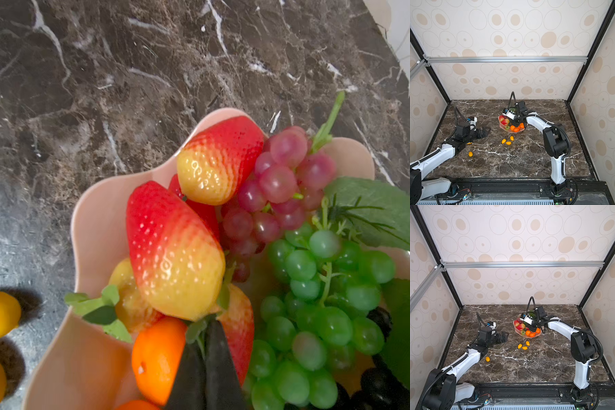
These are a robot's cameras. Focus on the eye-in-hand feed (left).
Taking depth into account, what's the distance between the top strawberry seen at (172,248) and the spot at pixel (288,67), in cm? Close to 24.7 centimetres.
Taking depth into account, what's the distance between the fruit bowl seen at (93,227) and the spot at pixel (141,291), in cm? Close to 5.6 centimetres.
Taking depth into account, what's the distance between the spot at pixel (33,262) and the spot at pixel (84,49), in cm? Close to 18.4 centimetres.
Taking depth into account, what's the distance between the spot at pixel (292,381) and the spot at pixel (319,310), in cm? Close to 4.1 centimetres.
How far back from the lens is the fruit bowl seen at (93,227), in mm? 129 millimetres or so.
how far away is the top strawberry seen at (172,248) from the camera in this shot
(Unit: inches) The camera is 3.5 inches from the top strawberry seen at (172,248).
